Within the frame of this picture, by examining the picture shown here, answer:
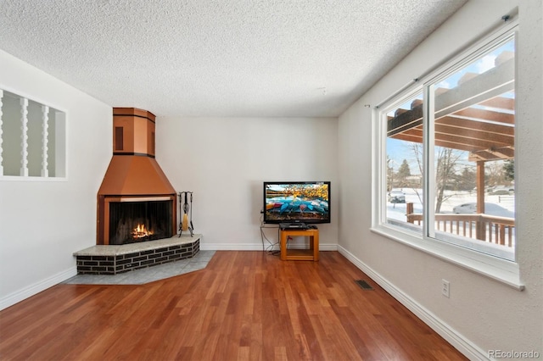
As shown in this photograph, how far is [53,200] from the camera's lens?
107 inches

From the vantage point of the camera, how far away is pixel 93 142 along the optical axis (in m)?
3.37

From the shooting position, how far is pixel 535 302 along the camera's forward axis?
3.86ft

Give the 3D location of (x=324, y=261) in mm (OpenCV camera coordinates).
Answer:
(811, 1239, 3604)

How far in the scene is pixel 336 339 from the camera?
1.75 meters

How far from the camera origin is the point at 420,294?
2.02 metres

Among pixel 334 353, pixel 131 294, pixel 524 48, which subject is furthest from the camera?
pixel 131 294

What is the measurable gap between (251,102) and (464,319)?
328 cm

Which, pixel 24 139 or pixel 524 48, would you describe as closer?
pixel 524 48

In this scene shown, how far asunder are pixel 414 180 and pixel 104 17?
9.82ft

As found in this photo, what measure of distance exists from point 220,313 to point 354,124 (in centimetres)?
303

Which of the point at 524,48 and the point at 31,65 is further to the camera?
the point at 31,65

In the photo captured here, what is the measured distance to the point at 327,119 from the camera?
4.29 m

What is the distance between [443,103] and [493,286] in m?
1.40

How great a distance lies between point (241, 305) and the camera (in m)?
2.25

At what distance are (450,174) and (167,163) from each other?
4.06 metres

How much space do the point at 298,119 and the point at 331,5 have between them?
2661 mm

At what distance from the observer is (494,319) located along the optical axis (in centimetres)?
139

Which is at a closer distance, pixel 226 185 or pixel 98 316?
pixel 98 316

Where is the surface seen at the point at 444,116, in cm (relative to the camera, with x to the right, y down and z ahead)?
(143, -53, 196)

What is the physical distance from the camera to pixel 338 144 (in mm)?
4230

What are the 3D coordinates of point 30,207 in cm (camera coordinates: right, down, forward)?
(-249, 28, 244)

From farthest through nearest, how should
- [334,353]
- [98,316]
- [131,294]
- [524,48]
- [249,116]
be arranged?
[249,116] → [131,294] → [98,316] → [334,353] → [524,48]
